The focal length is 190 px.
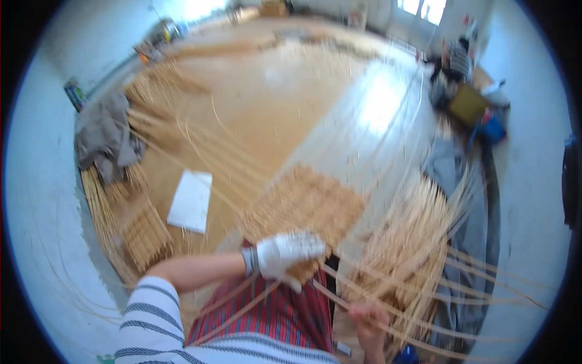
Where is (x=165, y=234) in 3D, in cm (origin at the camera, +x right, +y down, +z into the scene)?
(-64.9, 27.1, 76.8)

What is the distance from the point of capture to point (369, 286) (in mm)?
695

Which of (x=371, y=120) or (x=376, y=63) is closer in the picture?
(x=371, y=120)

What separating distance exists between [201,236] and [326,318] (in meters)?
0.760

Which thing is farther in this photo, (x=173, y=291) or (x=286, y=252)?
(x=286, y=252)

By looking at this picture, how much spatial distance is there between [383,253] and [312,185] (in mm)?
575

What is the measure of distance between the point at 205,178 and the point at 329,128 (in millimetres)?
873

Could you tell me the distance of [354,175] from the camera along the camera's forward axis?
107.5 centimetres

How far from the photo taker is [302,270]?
0.394 m

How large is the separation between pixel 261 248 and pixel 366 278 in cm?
60.5

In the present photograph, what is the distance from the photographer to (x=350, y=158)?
112.1 cm

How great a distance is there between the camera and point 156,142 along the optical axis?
1067 mm

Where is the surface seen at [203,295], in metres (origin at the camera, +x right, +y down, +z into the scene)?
(-0.477, 0.611, 0.783)

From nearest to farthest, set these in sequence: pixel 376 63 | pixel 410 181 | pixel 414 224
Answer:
pixel 414 224, pixel 410 181, pixel 376 63

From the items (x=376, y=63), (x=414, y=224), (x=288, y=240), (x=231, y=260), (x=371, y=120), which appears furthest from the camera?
(x=376, y=63)

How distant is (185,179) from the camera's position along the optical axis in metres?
1.028

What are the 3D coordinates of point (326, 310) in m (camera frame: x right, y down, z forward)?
(0.087, 0.324, 0.383)

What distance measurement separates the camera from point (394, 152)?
1182 mm

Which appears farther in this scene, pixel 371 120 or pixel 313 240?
pixel 371 120

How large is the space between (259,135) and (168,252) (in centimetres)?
89.4

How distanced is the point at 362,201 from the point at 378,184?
68.6 centimetres

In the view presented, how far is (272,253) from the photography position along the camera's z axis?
39.2 cm

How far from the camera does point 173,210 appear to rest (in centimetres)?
93.5
